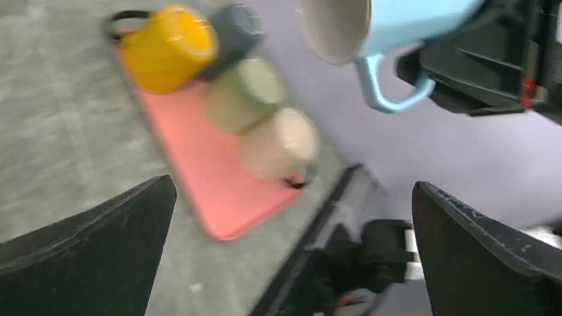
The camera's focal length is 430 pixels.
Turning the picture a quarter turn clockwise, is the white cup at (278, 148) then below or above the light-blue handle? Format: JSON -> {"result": "above"}
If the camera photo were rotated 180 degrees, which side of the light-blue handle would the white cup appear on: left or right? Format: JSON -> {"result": "right"}
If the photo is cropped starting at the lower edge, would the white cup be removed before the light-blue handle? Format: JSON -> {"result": "yes"}
